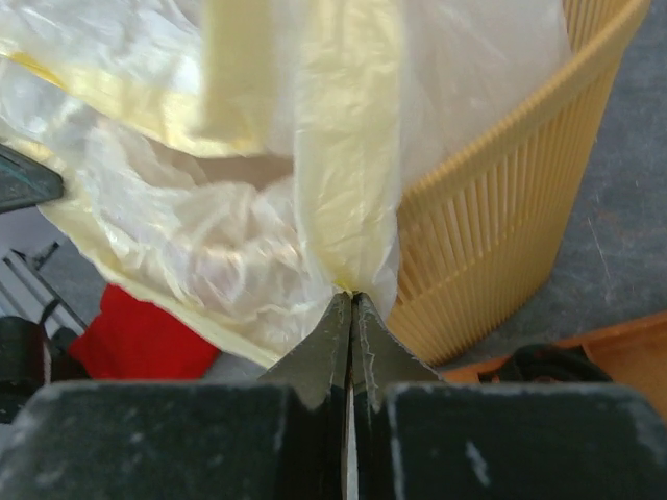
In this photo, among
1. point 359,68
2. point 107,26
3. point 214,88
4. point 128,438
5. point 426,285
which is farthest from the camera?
point 426,285

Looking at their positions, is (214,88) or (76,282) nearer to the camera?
(214,88)

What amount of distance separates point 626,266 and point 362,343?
15.08 inches

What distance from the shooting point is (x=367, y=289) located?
0.13m

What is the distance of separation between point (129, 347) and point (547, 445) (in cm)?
55.7

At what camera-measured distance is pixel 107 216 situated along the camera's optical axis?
0.20 meters

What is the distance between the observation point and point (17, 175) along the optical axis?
0.775 feet

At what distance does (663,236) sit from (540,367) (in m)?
0.18

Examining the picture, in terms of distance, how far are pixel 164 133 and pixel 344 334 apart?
117 millimetres

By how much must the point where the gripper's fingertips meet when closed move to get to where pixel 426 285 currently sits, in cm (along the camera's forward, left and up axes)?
(7.3, -4.0, -0.1)

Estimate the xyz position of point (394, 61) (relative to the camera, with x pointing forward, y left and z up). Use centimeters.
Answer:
(11.8, -1.6, 5.0)

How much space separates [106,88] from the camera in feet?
0.59

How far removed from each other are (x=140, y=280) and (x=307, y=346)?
11.2 centimetres

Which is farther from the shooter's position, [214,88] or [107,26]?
[107,26]

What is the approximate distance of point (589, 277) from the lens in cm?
39.3

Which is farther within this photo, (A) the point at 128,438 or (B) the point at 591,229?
(B) the point at 591,229

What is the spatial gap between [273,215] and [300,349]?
75 millimetres

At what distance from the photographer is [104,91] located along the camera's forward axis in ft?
0.59

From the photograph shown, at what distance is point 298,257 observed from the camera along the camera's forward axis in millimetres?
149

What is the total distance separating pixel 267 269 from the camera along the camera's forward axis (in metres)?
0.15

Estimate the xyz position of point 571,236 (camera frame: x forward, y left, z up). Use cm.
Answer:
(41.4, -22.6, 1.2)

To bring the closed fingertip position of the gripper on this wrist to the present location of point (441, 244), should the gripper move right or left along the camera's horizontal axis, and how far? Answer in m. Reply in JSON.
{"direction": "right", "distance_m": 0.040}

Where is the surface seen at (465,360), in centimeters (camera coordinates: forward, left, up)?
(40.0, -11.9, -10.0)

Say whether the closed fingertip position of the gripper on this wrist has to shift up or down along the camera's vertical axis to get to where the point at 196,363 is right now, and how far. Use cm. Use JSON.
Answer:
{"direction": "down", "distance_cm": 10.3}

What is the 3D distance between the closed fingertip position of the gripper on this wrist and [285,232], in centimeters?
3.3

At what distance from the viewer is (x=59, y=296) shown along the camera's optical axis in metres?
0.64

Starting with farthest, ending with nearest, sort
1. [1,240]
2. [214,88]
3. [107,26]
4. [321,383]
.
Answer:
[1,240] → [107,26] → [214,88] → [321,383]
